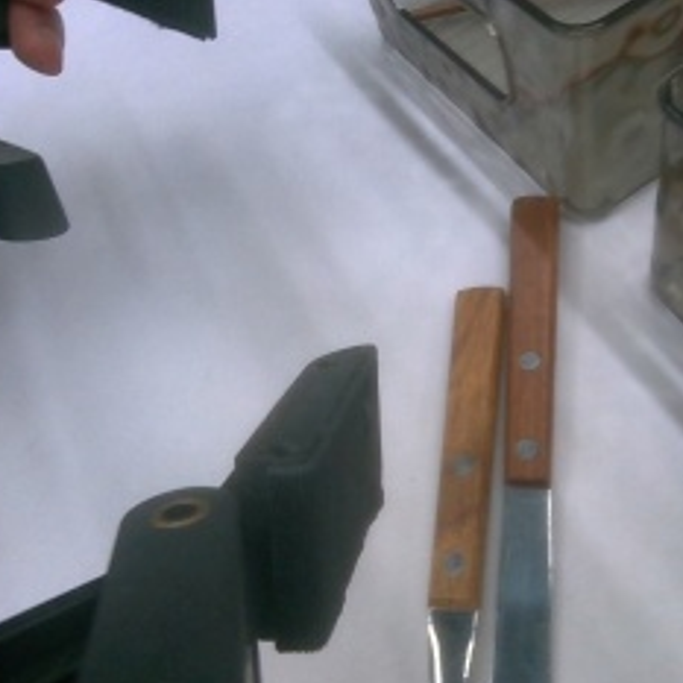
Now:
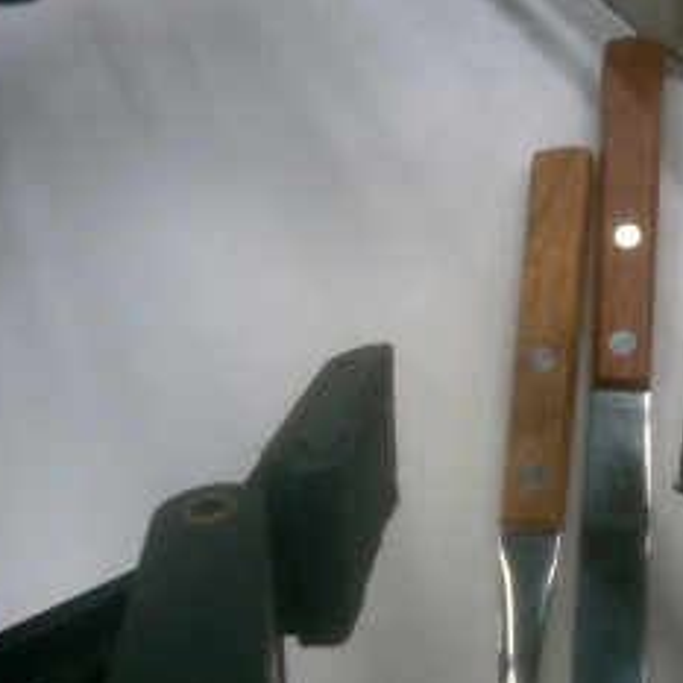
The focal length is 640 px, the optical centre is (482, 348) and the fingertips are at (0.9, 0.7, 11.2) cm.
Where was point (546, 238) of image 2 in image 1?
[465, 364]
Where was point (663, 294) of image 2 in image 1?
[561, 406]
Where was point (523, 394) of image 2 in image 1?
[446, 495]
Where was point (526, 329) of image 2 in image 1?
[449, 441]
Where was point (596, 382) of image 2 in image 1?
[507, 481]
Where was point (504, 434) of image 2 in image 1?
[431, 528]
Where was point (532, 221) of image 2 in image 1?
[454, 349]
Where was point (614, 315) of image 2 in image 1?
[519, 426]
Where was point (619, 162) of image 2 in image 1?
[523, 300]
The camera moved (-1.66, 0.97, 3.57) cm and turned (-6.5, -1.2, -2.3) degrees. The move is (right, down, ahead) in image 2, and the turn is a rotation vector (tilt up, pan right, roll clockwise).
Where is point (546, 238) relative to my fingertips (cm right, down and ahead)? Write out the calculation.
Match in image 1: (465, 364)
Lens distortion: small
Corrected for the turn = (465, 364) rotated by (6.5, 1.2, 2.3) degrees = (479, 291)
Shift in x = 479 - 546 = -67 px
Pixels from centre = 479 - 482 = -3 px
Depth = (focal length · move right - pixels from centre · move ahead) / shift = (640 · (-1.66) - (-3) · 3.57) / (-67) = (-1062.4 - (-10.71)) / (-67) = -1051.69 / (-67) = 15.7 cm
Right of the camera = (x - centre x) · depth / focal length = (546 - 482) · 15.7 / 640 = 1.6 cm
Down from the camera = (y - centre y) · depth / focal length = (238 - 348) · 15.7 / 640 = -2.7 cm
From the fingertips = (right, down, depth) - fingertips = (1.6, -2.7, 15.7) - (0.9, 0.7, 11.2) = (0.7, -3.4, 4.5) cm
Between the fingers? no
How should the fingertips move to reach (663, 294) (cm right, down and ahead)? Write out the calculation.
Match in image 1: (561, 406)
Lens distortion: small
Corrected for the turn = (561, 406) rotated by (6.5, 1.2, 2.3) degrees = (573, 337)
Shift in x = 573 - 663 = -90 px
Pixels from centre = 573 - 482 = 91 px
Depth = (focal length · move right - pixels from centre · move ahead) / shift = (640 · (-1.66) - 91 · 3.57) / (-90) = (-1062.4 - 324.87) / (-90) = -1387.27 / (-90) = 15.4 cm
Right of the camera = (x - centre x) · depth / focal length = (663 - 482) · 15.4 / 640 = 4.4 cm
Down from the camera = (y - centre y) · depth / focal length = (294 - 348) · 15.4 / 640 = -1.3 cm
From the fingertips = (right, down, depth) - fingertips = (4.4, -1.3, 15.4) - (0.9, 0.7, 11.2) = (3.5, -2.0, 4.2) cm
Between the fingers? no
